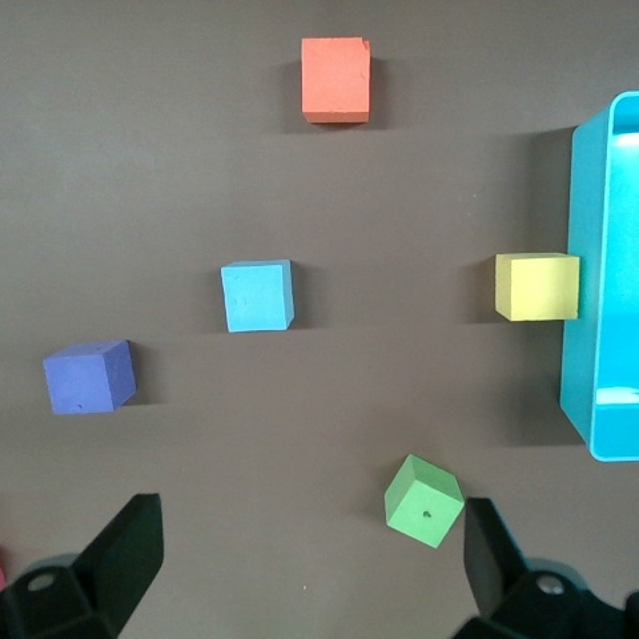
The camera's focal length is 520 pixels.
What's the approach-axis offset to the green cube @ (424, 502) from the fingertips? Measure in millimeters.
345 mm from the fingertips.
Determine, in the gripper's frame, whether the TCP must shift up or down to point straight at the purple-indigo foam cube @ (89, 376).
It's down in the gripper's frame.
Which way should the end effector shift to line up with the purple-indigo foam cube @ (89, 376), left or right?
Should be left.
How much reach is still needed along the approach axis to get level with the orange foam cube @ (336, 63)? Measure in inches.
Approx. 12.2 in.
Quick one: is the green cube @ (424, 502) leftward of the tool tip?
no
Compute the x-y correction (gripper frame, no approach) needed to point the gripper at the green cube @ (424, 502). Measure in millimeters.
It's 88 mm to the right and 167 mm down.
